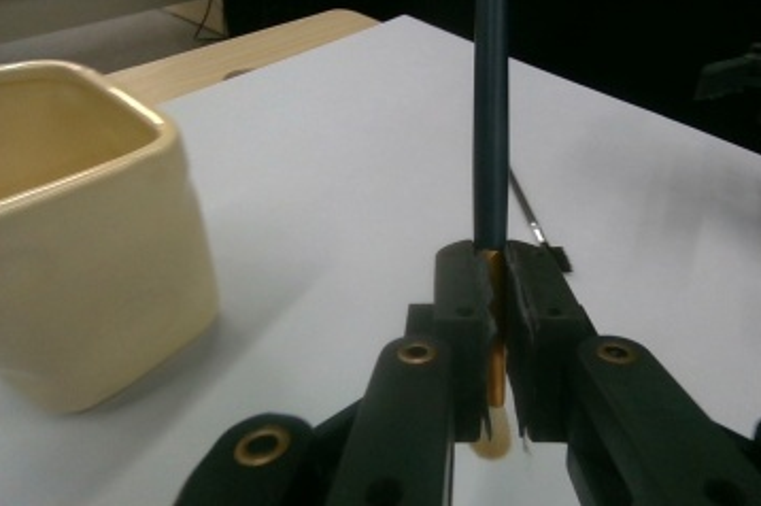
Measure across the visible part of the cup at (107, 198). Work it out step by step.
True size ≈ 12.8 cm
Endpoints: (107, 81), (107, 396)
Apparent size = 396 − 81 = 315 px
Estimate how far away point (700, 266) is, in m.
0.35
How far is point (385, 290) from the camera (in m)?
0.27
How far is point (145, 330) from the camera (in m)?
0.19
